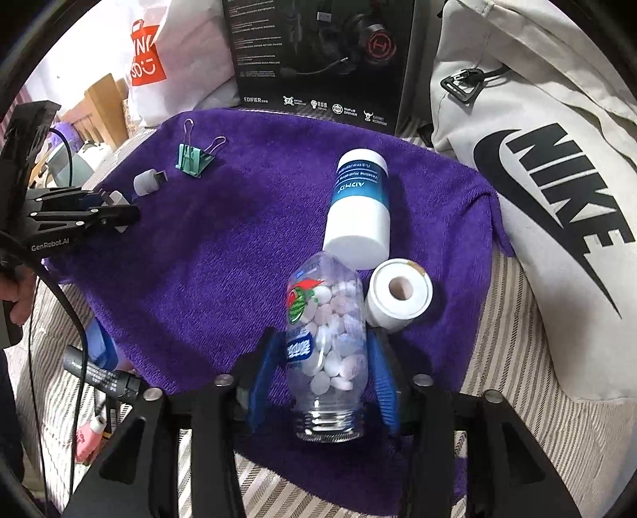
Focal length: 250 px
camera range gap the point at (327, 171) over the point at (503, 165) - 6.5 centimeters
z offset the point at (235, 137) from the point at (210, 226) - 4.1 centimeters
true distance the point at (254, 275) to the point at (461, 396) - 12.5 centimeters
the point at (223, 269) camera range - 14.6 centimeters
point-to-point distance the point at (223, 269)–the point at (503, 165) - 19.5 centimeters
